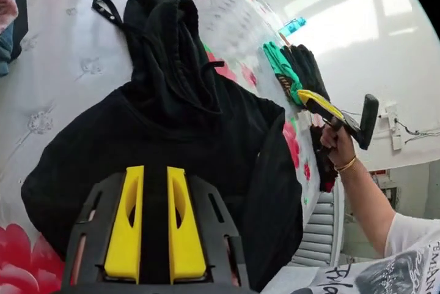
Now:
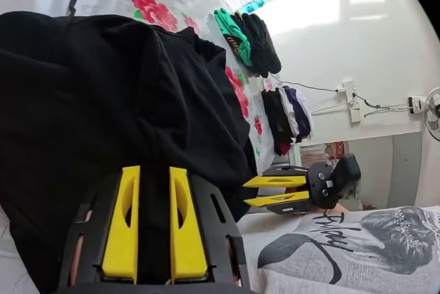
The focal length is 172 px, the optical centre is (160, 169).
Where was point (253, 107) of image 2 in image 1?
[303, 150]
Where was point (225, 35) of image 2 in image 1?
[276, 74]
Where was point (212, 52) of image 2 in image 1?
[272, 114]
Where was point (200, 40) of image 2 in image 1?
[260, 100]
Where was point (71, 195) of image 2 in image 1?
out of view
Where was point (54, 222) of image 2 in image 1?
out of view
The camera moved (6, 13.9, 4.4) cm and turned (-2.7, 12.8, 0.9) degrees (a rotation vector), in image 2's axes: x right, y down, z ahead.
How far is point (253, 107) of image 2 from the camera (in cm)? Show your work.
Match in image 1: (303, 150)
Lens distortion: too large to triangulate
Estimated depth ≈ 61.6 cm
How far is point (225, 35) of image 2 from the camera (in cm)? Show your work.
Match in image 1: (276, 74)
Lens distortion: too large to triangulate
Estimated depth ≈ 54.7 cm
